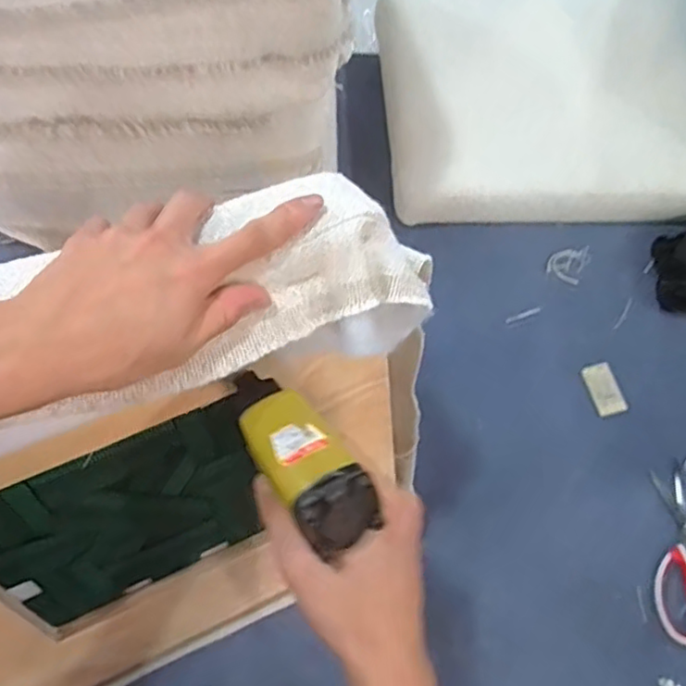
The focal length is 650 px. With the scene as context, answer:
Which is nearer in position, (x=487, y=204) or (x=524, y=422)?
(x=524, y=422)

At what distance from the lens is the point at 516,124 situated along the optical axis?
87.2 cm

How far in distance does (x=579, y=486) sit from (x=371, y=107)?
66.0 cm

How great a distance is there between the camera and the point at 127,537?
0.527 meters

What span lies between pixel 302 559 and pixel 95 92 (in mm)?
504

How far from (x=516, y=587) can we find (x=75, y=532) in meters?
0.450

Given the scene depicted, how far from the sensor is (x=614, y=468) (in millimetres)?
755

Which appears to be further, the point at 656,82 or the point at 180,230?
the point at 656,82

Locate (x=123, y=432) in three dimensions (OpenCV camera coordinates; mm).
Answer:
(-144, 59, 426)

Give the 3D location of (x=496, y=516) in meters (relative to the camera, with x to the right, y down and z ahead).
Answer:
(0.168, 0.189, 0.721)

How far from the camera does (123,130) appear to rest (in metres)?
0.676

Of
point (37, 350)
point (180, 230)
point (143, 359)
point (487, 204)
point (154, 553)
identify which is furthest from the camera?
point (487, 204)

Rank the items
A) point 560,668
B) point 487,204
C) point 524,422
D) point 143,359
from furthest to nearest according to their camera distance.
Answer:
point 487,204 → point 524,422 → point 560,668 → point 143,359

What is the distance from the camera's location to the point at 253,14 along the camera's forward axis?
1.892ft

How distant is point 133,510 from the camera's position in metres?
0.509

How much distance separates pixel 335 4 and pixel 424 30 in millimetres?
341

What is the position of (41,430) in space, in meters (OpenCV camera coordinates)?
(-0.176, 0.051, 0.377)

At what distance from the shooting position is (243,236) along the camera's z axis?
1.197 ft

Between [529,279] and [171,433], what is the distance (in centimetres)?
55.5

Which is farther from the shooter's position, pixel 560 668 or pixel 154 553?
pixel 560 668

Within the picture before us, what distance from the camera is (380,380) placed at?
1.698ft

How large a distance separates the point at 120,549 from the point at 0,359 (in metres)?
0.291

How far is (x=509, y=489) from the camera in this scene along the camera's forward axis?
73.3 centimetres
